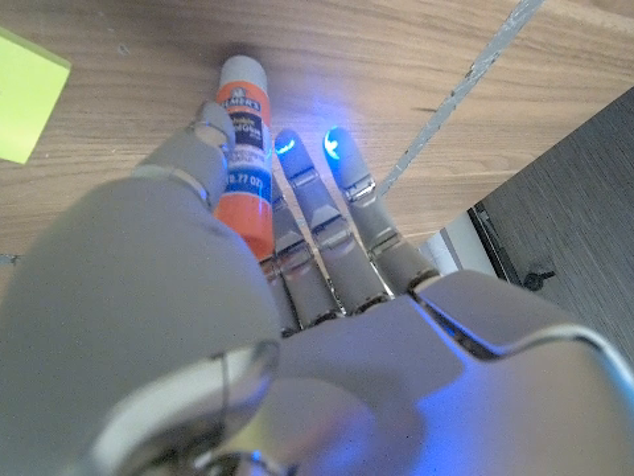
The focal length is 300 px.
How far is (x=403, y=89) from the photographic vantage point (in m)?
0.218

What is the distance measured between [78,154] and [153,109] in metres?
0.059

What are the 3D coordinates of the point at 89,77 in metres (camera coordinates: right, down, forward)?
(-0.115, -0.074, 0.151)

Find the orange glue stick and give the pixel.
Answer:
(243, 150)

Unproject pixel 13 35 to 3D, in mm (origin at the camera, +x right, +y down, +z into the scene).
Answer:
(-130, -80, 129)

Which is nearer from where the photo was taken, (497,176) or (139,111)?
(139,111)

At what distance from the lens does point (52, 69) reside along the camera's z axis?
143 millimetres

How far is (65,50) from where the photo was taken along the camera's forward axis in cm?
13.9

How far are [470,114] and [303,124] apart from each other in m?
0.157

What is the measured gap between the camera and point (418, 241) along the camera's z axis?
0.574 m

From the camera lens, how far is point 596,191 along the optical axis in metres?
1.149

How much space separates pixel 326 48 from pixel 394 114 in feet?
0.286

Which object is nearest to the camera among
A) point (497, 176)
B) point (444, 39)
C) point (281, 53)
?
point (281, 53)

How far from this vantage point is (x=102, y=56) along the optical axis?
145 millimetres

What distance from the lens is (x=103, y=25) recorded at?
13.5cm

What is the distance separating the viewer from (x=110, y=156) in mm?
197

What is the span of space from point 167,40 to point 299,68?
71 mm
